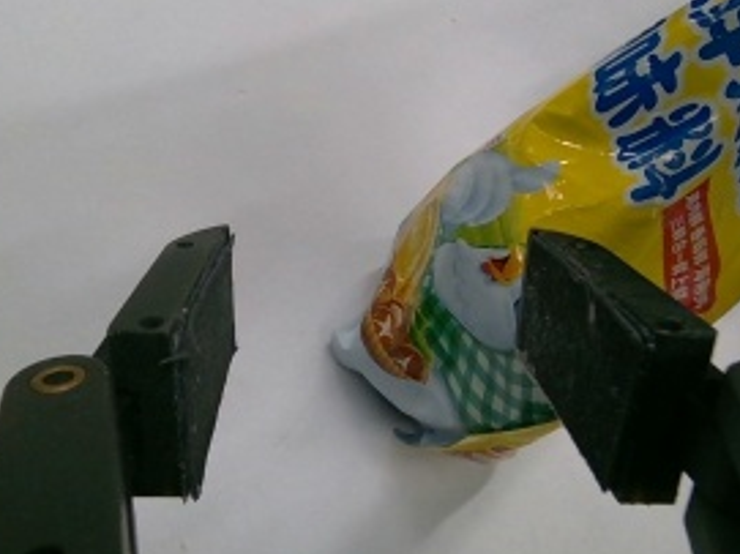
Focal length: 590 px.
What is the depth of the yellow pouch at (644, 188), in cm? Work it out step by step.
Real size ≈ 6.8 cm
Endpoints: (569, 85), (731, 307)
Size in pixels = sqrt((731 - 569)^2 + (307 - 85)^2) = 275 px
Depth = focal length * real size / size in pixels = 590 * 6.8 / 275 = 14.6 cm
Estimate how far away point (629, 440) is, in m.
0.075
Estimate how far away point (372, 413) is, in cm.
20.8
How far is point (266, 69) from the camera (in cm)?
27.4
